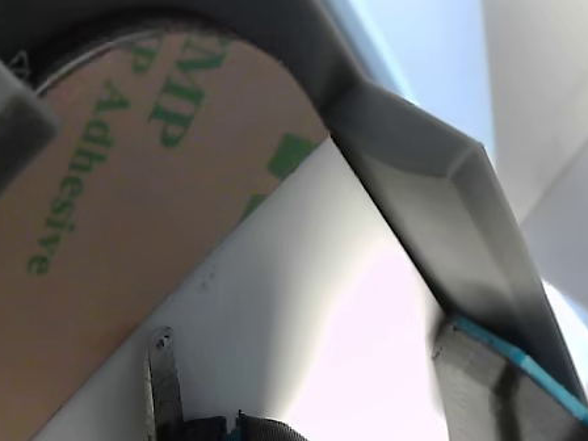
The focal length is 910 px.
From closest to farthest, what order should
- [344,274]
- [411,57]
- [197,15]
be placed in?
[197,15] → [344,274] → [411,57]

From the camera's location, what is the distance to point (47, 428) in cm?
10.8

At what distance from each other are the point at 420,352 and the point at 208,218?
0.055 meters

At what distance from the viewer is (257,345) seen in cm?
12.3

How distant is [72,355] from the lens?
4.09 inches

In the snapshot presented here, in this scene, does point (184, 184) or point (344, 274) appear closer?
point (184, 184)

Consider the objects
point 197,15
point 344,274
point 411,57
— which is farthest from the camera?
point 411,57

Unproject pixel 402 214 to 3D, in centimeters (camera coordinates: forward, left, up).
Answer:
(12.3, -1.5, 0.1)

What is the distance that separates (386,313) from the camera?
13.7 centimetres

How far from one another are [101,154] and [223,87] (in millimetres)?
16

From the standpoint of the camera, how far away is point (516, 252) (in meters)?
0.122

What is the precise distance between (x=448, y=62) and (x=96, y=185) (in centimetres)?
19.5

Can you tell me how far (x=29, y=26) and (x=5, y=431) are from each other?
4.8 centimetres

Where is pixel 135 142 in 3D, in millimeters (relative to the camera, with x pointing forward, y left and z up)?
(95, 17, 8)

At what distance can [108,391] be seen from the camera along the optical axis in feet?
0.364

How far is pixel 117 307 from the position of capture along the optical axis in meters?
0.105

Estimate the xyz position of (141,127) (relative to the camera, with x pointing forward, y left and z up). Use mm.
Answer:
(95, 16, 10)

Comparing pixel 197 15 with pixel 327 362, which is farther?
pixel 327 362

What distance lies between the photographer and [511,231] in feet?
0.391

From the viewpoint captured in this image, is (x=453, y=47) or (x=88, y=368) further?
(x=453, y=47)

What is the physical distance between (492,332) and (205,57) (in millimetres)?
71

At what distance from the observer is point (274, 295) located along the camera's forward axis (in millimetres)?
121

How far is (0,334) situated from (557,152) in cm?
26.9
